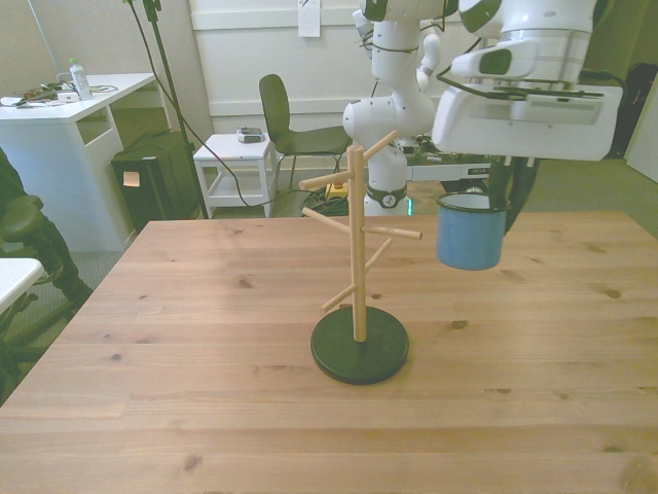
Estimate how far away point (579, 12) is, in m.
0.381
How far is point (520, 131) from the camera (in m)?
0.446
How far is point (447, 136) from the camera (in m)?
0.445
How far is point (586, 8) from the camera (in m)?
0.382
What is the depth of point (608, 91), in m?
0.432
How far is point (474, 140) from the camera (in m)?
0.449
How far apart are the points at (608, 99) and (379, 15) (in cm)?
51.6
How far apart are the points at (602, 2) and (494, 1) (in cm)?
13.9
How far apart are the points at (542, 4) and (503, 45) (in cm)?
4.8
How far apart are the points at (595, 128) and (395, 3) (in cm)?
50.3
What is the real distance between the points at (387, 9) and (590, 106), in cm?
50.0
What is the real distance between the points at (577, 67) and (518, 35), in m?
0.067
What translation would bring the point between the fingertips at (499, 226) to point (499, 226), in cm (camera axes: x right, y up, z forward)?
-0.5, -0.1, -1.2
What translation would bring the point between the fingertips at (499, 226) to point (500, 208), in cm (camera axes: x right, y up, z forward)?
-0.8, 2.2, -2.2
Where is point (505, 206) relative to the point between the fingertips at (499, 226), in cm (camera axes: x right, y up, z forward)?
-0.2, 2.4, -2.3
